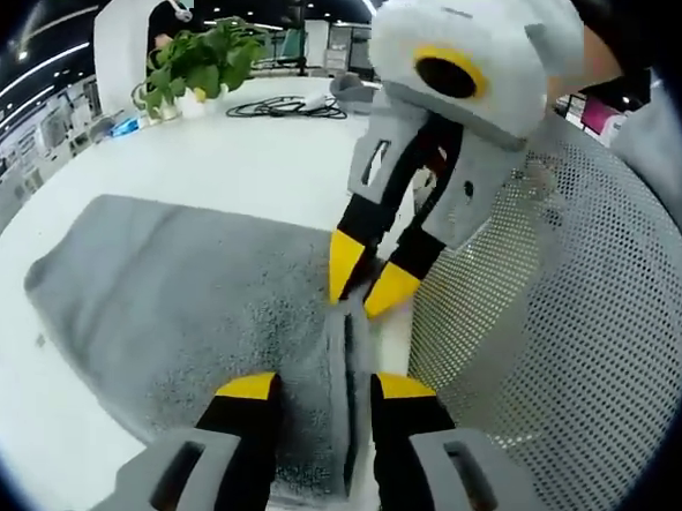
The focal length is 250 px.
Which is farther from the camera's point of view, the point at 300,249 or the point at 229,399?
the point at 300,249

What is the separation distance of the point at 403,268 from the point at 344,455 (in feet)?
0.33

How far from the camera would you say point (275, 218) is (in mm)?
219

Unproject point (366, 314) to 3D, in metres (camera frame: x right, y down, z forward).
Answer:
(0.015, 0.034, 0.141)

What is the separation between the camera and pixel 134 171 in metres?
0.30

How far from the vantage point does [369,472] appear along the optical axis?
0.09m

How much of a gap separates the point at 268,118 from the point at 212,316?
49.5 cm

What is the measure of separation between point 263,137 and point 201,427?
421 millimetres

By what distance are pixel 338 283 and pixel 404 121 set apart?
0.10 metres

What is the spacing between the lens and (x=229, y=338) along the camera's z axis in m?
0.12

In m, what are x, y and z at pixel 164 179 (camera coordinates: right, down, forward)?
(-0.249, -0.111, 0.269)

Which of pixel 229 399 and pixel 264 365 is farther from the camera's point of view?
pixel 264 365

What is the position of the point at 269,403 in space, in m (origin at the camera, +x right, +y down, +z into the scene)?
(-0.026, 0.054, 0.075)

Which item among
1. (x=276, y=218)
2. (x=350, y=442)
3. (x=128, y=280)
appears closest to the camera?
(x=350, y=442)

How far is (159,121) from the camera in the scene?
1.729 ft

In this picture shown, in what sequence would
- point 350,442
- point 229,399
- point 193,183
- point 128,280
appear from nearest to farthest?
point 229,399 < point 350,442 < point 128,280 < point 193,183

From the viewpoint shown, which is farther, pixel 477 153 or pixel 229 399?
pixel 477 153

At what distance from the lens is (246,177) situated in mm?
272

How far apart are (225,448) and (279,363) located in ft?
0.24

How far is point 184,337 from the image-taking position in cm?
11.4

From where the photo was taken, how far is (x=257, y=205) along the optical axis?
0.759 ft

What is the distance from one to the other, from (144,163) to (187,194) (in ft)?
0.71

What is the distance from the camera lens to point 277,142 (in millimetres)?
360
